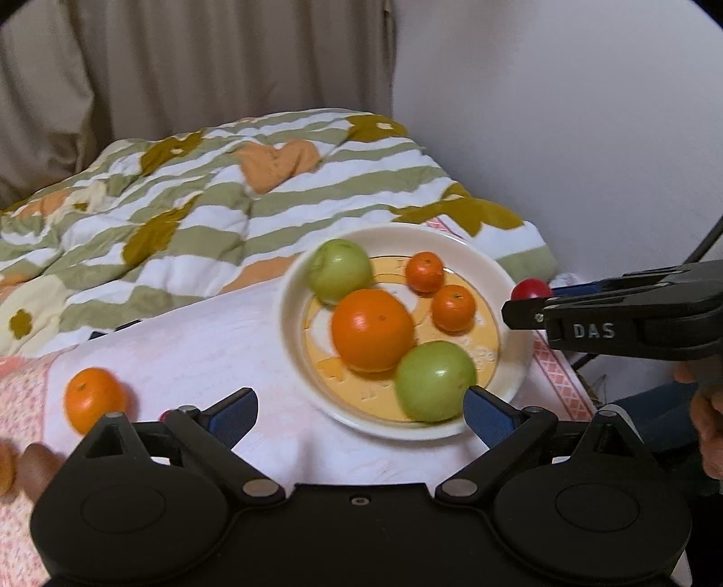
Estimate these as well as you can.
Along the optical axis, point [262, 86] is offset behind point [155, 365] by 0.789 m.
Along the optical axis, point [229, 156] is offset behind point [213, 443] by 0.704 m.
Along the optical axis, point [294, 104] is offset behind point [477, 179] by 0.268 m.
The Euclidean distance from point [262, 86] to point [365, 304] measures 1.245 m.
The camera is separated from point [365, 304] by 0.225 m.
